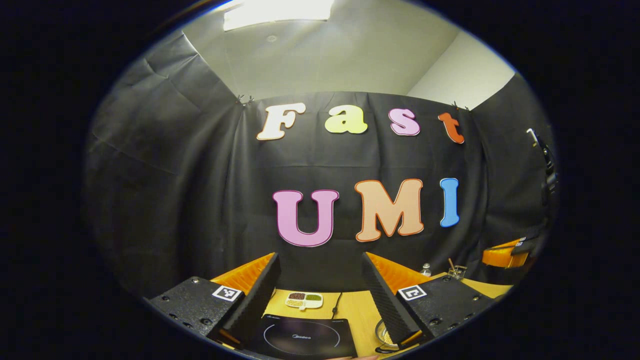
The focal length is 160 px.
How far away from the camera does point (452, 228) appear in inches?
25.16

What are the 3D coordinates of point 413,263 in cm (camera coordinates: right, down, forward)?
(49.0, 48.0, 63.0)

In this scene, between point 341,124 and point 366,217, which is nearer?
point 366,217

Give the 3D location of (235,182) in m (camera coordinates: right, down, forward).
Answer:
(-0.484, -0.001, 0.828)

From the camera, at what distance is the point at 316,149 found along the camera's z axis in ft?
2.707

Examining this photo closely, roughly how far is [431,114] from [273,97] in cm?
117.0

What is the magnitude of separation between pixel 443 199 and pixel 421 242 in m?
0.290

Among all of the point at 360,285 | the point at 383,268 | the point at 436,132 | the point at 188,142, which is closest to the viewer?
the point at 383,268

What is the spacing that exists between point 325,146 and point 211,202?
69.2cm

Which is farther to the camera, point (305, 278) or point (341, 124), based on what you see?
point (341, 124)

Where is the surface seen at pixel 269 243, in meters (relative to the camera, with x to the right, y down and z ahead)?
(-0.254, 0.349, 0.728)

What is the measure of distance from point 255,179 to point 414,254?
0.965m

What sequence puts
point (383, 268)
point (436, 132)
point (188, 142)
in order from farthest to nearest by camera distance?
point (436, 132) > point (188, 142) > point (383, 268)

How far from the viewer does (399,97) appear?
90.6cm

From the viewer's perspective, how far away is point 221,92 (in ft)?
2.283

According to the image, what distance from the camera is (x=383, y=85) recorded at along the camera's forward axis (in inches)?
77.82

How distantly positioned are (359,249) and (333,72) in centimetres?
245.7

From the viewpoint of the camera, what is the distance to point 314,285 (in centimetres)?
65.7

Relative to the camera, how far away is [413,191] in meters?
0.707

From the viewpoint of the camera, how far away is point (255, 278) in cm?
9.1

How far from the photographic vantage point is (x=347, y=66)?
1.664 meters

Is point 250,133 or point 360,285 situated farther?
point 250,133

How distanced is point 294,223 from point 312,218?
9.0 centimetres
